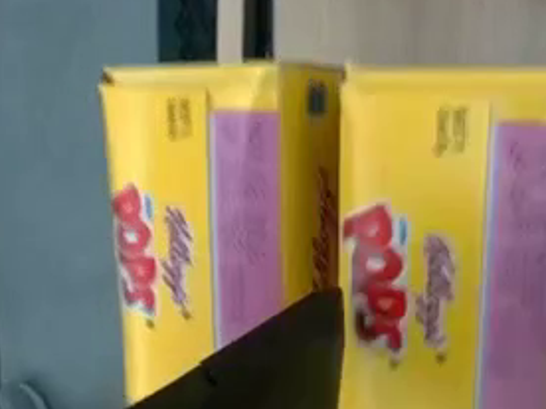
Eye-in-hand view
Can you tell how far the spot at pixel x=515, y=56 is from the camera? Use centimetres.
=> Approximately 20.5 cm.
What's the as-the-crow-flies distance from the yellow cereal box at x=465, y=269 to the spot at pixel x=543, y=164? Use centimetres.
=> Approximately 2.0 cm.
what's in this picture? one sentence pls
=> A slightly blurry close view of two yellow Kellogg's Pops boxes standing side by side, with a dark gripper part in front of them.
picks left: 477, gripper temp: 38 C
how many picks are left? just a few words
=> 477 picks
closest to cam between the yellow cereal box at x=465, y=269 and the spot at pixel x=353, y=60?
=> The yellow cereal box at x=465, y=269.
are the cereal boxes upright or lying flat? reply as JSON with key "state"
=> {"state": "upright"}
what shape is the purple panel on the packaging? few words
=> a tall rectangle
